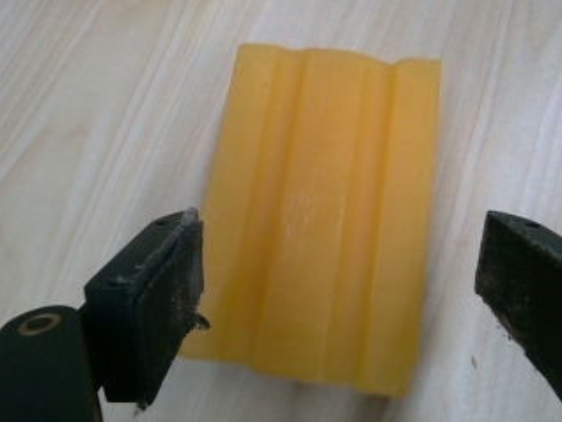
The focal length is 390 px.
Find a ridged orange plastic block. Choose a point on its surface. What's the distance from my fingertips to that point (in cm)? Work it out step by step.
Where the fingertips would meet: pixel (339, 235), depth ≈ 11.4 cm
Ridged orange plastic block: pixel (318, 199), depth ≈ 11.9 cm
Ahead = object depth − fingertip depth = 11.9 − 11.4 = 0.5 cm
Right of the fingertips ≈ -0.6 cm
Down from the fingertips ≈ -1.1 cm
Straight-line distance = √(ahead² + right² + down²) = √(0.5² + (-0.6)² + (-1.1)²) = 1.3 cm
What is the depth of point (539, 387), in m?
0.130
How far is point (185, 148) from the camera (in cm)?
16.0
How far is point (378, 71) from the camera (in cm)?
12.9
